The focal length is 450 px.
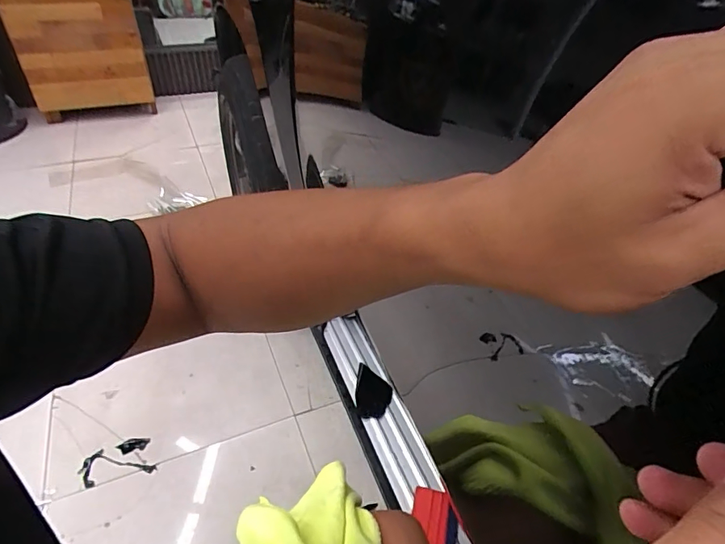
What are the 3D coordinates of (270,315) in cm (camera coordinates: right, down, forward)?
(-5.7, 2.7, 28.0)

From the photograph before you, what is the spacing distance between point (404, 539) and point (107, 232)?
49.1 cm

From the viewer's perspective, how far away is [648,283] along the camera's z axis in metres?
0.134

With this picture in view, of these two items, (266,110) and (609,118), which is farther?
(266,110)

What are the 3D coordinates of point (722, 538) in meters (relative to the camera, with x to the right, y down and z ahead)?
(0.102, 0.076, 0.128)

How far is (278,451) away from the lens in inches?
45.59

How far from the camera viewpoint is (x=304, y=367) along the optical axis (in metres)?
1.323

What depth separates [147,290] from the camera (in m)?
0.289

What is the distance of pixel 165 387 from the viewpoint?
131.3 cm

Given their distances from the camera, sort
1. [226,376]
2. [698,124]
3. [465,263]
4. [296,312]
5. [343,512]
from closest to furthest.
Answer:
1. [698,124]
2. [465,263]
3. [296,312]
4. [343,512]
5. [226,376]

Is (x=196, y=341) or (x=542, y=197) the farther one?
(x=196, y=341)

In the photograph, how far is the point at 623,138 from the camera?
0.388ft

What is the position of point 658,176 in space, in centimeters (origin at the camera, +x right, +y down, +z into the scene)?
(7.8, -2.5, 11.8)

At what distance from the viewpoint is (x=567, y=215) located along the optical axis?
0.134 metres

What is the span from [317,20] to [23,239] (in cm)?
178.5

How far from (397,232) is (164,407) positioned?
4.267 ft

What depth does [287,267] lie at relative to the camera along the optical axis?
24.6cm

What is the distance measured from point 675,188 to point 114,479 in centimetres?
130.9

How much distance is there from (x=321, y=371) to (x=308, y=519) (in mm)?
749

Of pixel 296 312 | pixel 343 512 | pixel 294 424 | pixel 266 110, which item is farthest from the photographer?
pixel 266 110

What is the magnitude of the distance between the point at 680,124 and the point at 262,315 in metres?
0.230

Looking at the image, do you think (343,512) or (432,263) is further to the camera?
(343,512)

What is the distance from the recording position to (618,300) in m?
0.144
